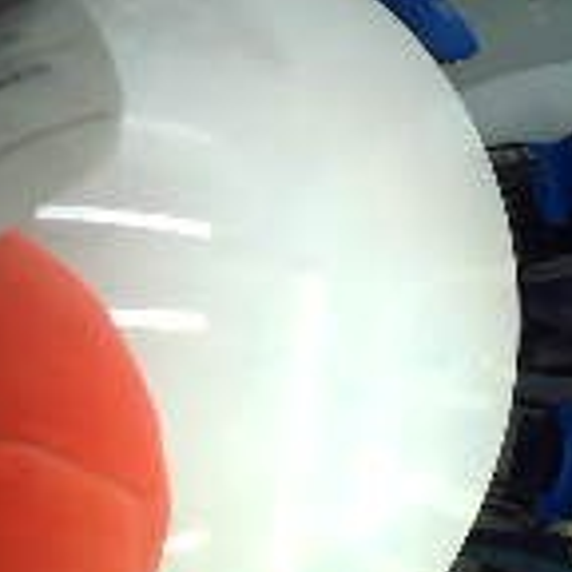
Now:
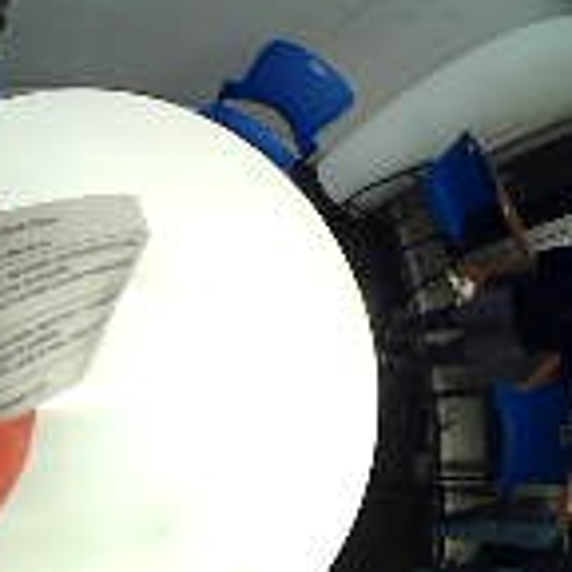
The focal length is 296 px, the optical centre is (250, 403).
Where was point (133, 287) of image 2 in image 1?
[220, 36]
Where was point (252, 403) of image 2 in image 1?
[410, 336]
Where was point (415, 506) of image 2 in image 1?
hidden
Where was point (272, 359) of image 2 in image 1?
[441, 268]
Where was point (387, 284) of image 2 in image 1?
hidden
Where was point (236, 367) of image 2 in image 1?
[397, 252]
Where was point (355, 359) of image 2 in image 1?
[508, 321]
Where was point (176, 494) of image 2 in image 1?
[225, 524]
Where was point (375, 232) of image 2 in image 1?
hidden
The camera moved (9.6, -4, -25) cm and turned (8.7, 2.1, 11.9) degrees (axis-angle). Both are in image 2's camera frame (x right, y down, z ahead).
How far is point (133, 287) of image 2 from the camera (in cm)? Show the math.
Same point in image 1: (220, 36)
Lens distortion: too large to triangulate
Depth by eye ≈ 37.9 cm
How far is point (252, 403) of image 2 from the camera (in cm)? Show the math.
Same point in image 1: (410, 336)
Lens distortion: too large to triangulate
Depth by eye ≈ 45.6 cm
